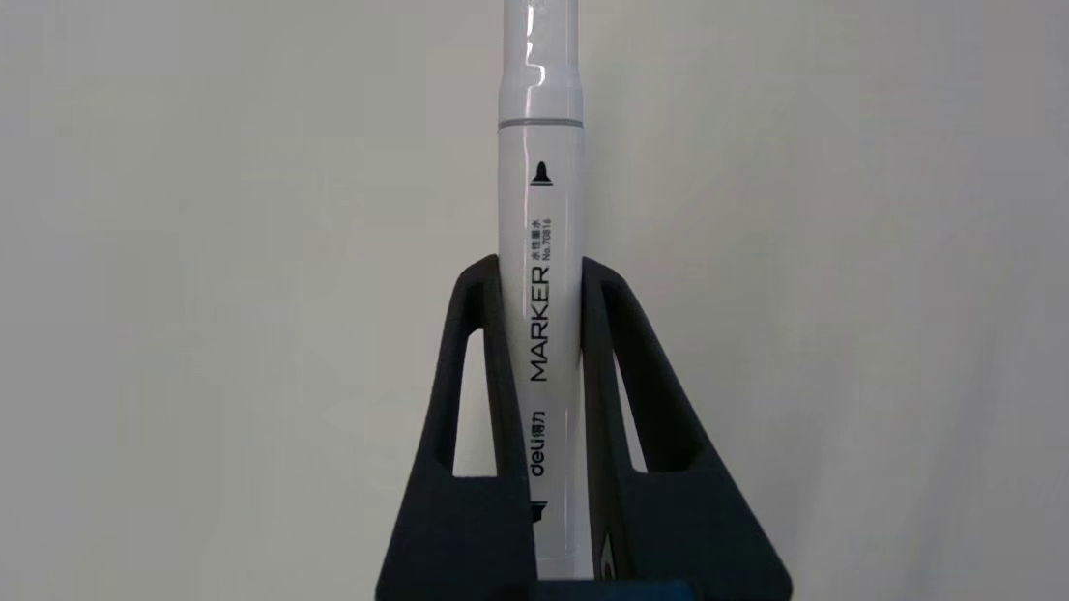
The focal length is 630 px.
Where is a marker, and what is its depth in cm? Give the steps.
Location: (541, 88)
Endpoints: (500, 264), (581, 264)
Span in pixels = 581 - 500 = 81 px
True span ~ 1.5 cm
Depth = focal length * true span / span in pixels = 630 * 1.5 / 81 = 11.7 cm
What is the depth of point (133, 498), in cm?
23.4
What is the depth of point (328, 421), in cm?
22.6
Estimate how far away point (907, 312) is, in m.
0.203
